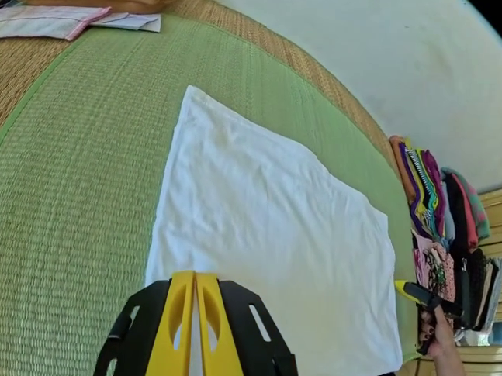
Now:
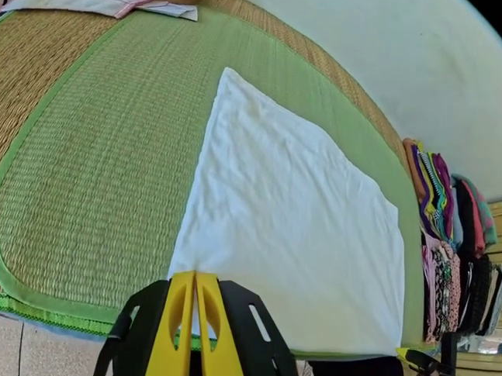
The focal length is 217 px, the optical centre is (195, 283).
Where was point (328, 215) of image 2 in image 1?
[311, 249]
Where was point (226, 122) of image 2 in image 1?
[187, 160]
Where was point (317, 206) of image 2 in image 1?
[298, 241]
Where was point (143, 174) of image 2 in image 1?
[93, 244]
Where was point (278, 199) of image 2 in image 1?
[251, 245]
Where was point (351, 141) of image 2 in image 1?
[335, 151]
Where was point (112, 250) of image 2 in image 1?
[69, 337]
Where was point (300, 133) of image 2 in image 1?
[277, 155]
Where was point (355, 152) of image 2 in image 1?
[340, 163]
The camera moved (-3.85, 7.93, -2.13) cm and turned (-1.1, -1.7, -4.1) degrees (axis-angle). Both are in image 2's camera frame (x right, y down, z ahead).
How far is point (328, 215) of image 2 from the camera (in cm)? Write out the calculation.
Match in image 1: (311, 249)
Lens distortion: too large to triangulate
Depth by eye ≈ 36.3 cm
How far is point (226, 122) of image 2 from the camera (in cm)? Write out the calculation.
Match in image 1: (187, 160)
Lens distortion: too large to triangulate
Depth by eye ≈ 28.8 cm
